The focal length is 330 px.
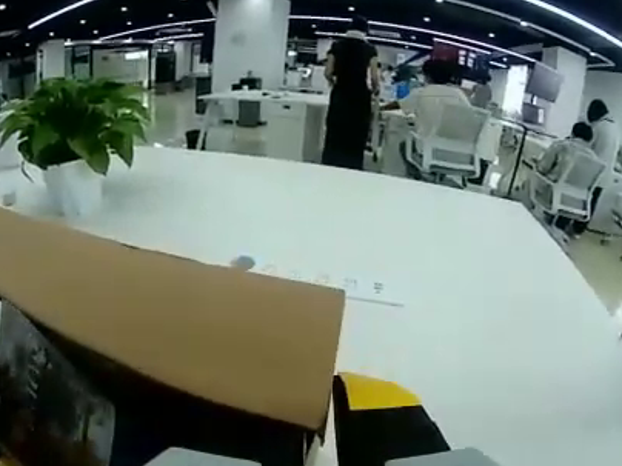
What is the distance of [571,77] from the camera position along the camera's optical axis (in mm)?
4002

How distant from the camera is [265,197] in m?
0.740

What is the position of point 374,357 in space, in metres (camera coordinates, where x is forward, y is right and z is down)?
(0.354, 0.074, 0.145)

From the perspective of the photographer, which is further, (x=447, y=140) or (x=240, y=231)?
(x=447, y=140)

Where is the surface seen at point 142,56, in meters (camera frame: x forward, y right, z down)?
(4.948, -3.250, -3.396)

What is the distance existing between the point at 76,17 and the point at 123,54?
1396 mm

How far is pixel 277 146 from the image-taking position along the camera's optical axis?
3.193 meters

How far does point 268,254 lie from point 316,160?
2936mm

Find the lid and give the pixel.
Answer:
(148, 314)

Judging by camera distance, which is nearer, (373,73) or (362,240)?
(362,240)

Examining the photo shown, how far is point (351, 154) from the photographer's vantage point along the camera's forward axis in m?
2.763

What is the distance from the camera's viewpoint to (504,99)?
5166mm

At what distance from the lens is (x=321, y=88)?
5.131m

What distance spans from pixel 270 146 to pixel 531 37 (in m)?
5.647

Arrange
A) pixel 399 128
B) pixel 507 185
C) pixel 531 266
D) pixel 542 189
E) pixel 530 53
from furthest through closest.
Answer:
pixel 530 53 → pixel 507 185 → pixel 399 128 → pixel 542 189 → pixel 531 266

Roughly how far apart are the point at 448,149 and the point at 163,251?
7.034 feet

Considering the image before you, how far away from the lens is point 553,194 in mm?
2110

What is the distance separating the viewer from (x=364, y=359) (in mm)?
353
